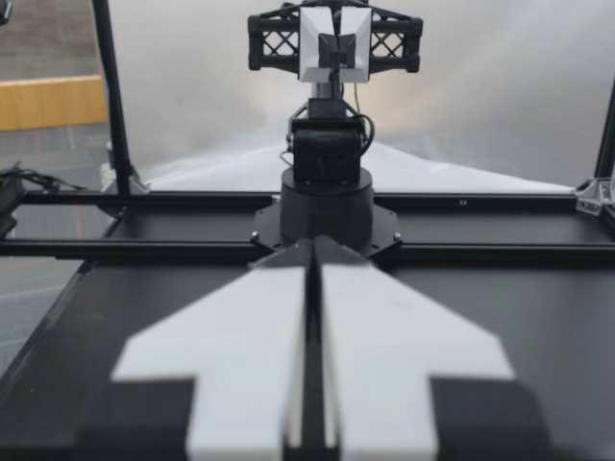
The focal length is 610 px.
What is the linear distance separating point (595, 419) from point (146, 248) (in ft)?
1.564

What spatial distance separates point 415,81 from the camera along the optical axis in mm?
947

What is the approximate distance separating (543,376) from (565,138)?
54.1 cm

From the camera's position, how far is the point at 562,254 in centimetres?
68.1

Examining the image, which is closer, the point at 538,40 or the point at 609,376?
the point at 609,376

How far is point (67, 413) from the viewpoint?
47.3 cm

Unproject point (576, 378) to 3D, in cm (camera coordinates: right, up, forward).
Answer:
(22.5, -11.6, 50.6)

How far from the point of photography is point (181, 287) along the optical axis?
639 millimetres

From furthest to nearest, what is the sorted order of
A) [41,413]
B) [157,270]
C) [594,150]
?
[594,150]
[157,270]
[41,413]

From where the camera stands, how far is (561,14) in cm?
86.0

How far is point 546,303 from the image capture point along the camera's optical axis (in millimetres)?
607

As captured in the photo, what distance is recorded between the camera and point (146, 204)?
0.835 meters

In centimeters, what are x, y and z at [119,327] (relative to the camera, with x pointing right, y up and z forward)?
(-17.4, -8.3, 57.6)

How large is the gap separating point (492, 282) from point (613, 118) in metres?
0.339

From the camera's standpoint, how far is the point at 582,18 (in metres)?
0.854

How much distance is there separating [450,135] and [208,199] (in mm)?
408

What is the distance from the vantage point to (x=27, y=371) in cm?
51.9

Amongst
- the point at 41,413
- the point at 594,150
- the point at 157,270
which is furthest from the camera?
the point at 594,150

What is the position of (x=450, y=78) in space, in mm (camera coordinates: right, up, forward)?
(223, 247, 937)

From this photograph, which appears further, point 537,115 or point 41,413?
point 537,115

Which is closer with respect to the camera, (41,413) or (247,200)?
(41,413)

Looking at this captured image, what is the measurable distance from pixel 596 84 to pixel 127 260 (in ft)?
2.298

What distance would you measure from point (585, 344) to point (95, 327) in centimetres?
45.0
